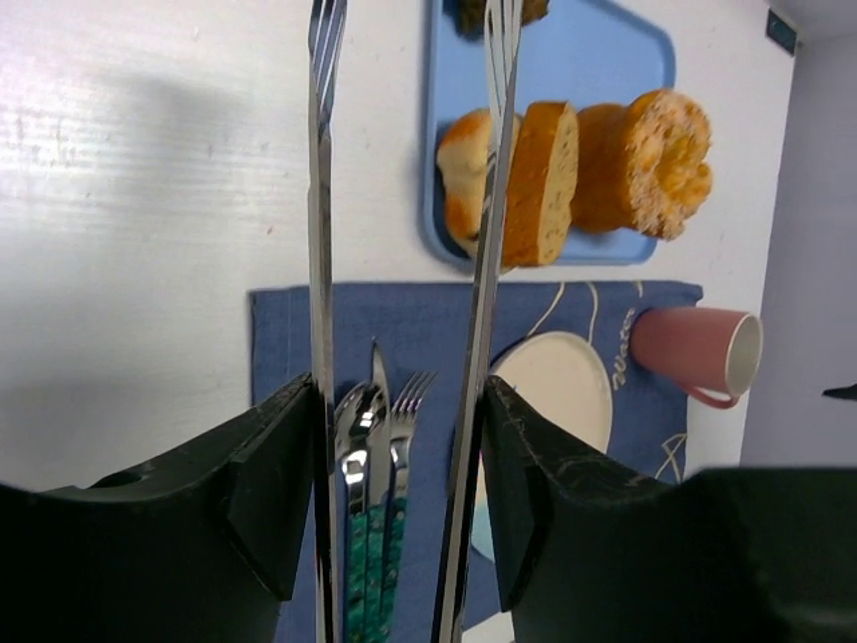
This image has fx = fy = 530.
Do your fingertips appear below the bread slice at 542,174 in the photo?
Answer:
yes
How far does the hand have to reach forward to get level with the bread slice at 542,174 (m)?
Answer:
0.199
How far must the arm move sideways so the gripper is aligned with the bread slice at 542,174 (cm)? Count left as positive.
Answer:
-8.1
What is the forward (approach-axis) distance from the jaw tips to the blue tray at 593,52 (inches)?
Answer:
15.1
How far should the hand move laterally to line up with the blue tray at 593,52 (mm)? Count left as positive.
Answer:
-153
